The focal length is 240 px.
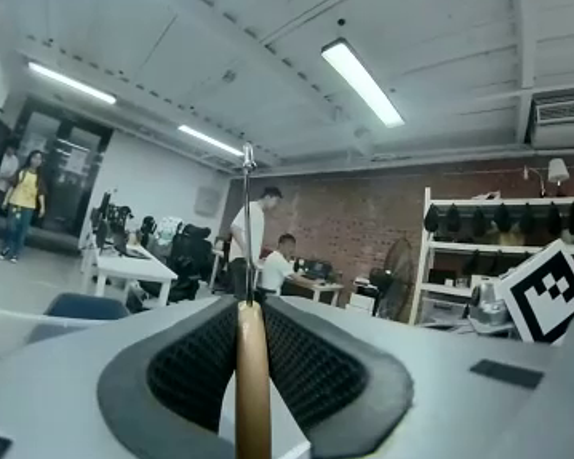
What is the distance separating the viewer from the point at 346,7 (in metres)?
1.27

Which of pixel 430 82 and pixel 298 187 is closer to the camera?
pixel 430 82

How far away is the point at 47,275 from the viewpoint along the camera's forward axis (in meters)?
2.18

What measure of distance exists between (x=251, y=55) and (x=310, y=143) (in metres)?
2.26

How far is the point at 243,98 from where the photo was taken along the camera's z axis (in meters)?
2.73

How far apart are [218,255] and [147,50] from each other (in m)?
3.69

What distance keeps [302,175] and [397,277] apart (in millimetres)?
2741

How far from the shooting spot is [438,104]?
2217mm

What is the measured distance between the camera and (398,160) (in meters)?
3.21

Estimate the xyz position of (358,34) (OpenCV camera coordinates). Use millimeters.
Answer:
(636, -1495, 1509)

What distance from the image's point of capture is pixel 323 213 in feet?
12.97

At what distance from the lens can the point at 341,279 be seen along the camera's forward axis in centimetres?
356.7

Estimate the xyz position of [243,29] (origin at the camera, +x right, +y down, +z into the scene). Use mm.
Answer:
(-316, -1671, 1564)

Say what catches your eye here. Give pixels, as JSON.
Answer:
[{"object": "hanger", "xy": [251, 410]}]

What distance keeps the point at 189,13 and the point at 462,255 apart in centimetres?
352.1

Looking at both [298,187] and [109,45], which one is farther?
[298,187]

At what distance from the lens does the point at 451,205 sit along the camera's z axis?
220.0cm

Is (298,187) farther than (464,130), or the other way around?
(298,187)
